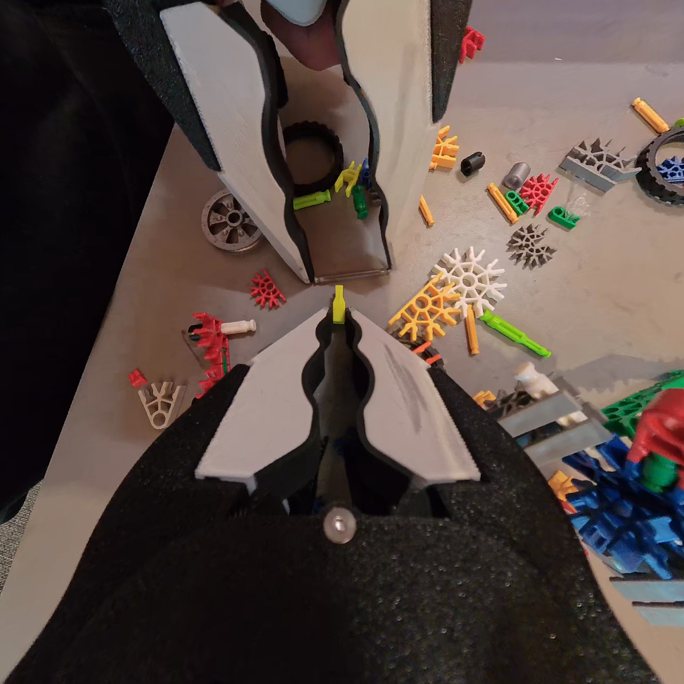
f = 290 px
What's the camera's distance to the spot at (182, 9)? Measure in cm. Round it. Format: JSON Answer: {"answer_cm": 8}
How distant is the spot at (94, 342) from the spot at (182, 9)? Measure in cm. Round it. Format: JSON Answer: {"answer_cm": 16}
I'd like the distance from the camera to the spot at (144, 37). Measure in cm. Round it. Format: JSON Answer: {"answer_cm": 8}
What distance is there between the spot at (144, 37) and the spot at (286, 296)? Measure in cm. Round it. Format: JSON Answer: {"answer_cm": 10}
